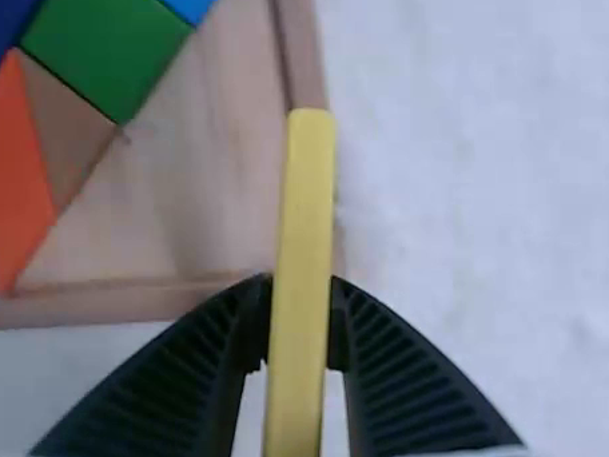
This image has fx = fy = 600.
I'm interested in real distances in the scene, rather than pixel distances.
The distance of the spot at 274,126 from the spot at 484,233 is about 3 inches.
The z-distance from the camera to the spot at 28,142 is 7 inches.
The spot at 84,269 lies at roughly 8 inches from the camera.
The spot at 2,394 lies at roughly 8 inches from the camera.
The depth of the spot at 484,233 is 7 inches.
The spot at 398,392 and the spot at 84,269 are 5 inches apart.
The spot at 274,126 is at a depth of 7 inches.
